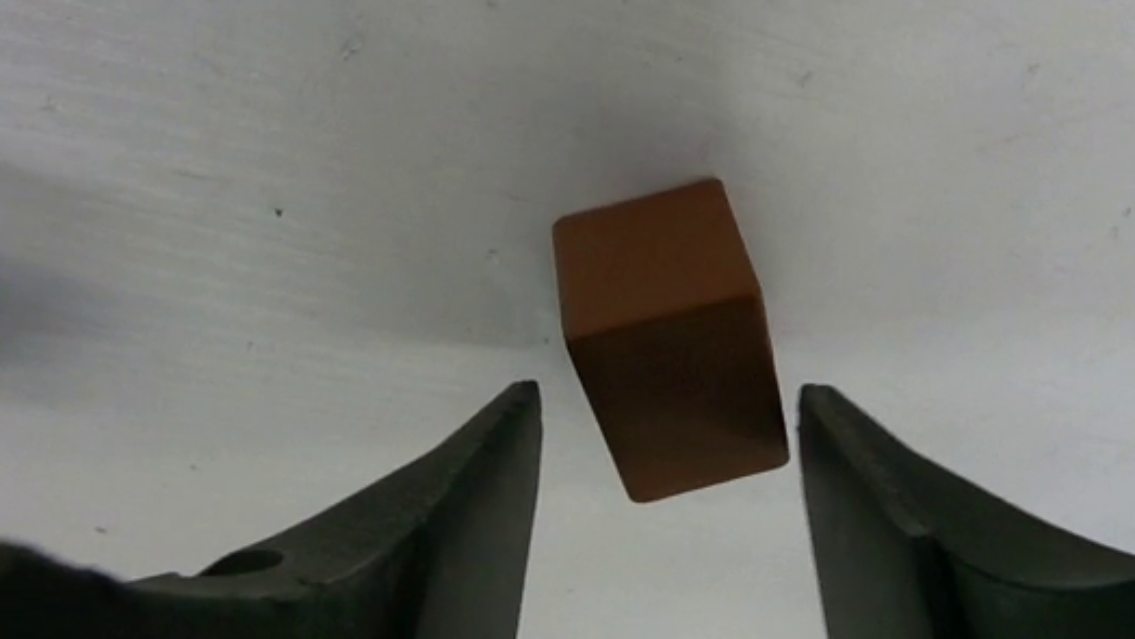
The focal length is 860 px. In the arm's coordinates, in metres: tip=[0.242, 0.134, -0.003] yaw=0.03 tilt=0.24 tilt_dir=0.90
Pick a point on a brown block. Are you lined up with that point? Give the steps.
Brown block: at (666, 334)
Where the gripper would land: (678, 384)
Gap right in the picture ~ -0.003 m
Gap up in the picture ~ 0.027 m
Picture right, in the arm's axes = (cos(yaw), sin(yaw)) = (cos(0.03), sin(0.03)) = (1.000, 0.030)
Picture up, in the arm's axes = (-sin(yaw), cos(yaw)) = (-0.030, 1.000)
Move = gap right * picture right + gap up * picture up = -0.003 * (1.000, 0.030) + 0.027 * (-0.030, 1.000) = (-0.004, 0.027) m
New position = tip + move = (0.242, 0.134) + (-0.004, 0.027) = (0.238, 0.161) m
Distance to move = sqrt((-0.004)**2 + 0.027**2) = 0.027 m
Lined up (within 0.02 m)? 0.027 >= 0.02, so no
